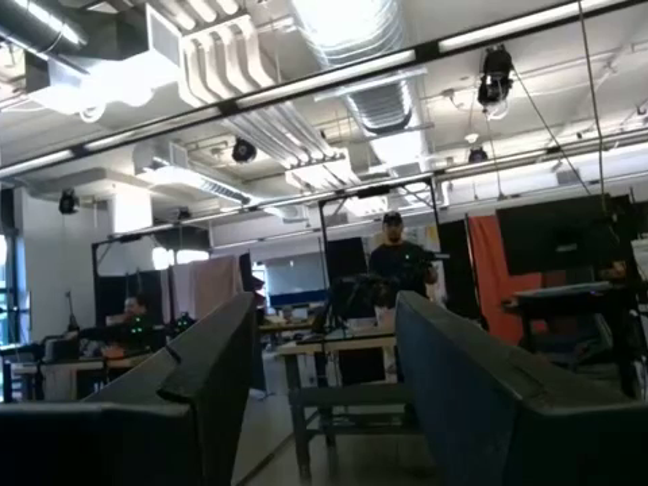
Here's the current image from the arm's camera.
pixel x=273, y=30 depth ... 2.7 metres
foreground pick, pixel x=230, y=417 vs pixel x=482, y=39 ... Pixel x=230, y=417
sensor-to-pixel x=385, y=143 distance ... 3.9 metres
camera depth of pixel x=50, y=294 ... 3.9 metres
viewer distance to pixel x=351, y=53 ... 2.5 metres
